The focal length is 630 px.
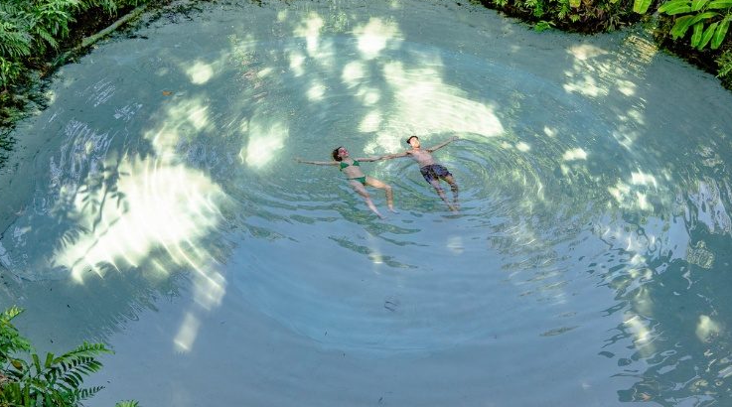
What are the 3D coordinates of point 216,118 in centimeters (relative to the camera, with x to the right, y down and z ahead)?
(-193, -110, 821)

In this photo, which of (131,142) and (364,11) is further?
(364,11)

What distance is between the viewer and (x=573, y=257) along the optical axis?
6.47 meters

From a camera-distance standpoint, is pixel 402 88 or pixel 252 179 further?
pixel 402 88

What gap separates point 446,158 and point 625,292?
8.45ft

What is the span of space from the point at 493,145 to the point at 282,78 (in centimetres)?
321

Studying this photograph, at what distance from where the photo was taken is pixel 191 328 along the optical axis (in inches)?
229

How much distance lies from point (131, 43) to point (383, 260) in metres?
5.85

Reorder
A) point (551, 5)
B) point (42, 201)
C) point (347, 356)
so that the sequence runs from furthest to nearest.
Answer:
point (551, 5), point (42, 201), point (347, 356)

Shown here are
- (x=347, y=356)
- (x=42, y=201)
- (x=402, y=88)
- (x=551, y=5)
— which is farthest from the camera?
(x=551, y=5)

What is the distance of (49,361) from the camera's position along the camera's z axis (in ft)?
15.5

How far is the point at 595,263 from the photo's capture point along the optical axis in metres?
6.42

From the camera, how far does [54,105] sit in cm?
838

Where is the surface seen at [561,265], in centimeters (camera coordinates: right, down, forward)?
(200, 63, 639)

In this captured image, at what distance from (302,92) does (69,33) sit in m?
3.82

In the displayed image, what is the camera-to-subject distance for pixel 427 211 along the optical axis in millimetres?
6905

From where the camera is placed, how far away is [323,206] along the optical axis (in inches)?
274

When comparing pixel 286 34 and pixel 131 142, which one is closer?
pixel 131 142

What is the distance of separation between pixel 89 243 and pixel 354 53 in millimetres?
4870

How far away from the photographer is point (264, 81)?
8952 millimetres

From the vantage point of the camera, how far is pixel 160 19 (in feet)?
34.0

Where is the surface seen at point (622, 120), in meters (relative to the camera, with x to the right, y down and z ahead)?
(3.44, -1.11, 8.36)

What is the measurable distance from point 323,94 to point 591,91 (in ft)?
12.5
